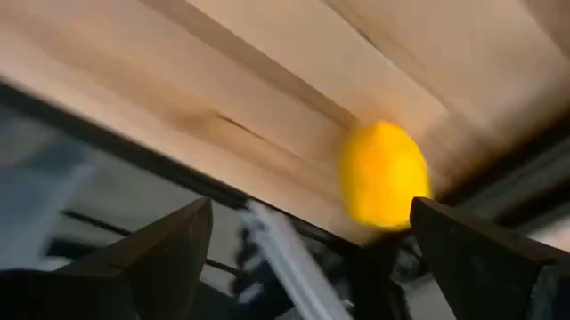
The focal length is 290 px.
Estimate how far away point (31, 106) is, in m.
0.175
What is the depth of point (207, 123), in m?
0.185
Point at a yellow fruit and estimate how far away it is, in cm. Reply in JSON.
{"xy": [383, 163], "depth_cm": 15.9}
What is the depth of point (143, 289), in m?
0.064
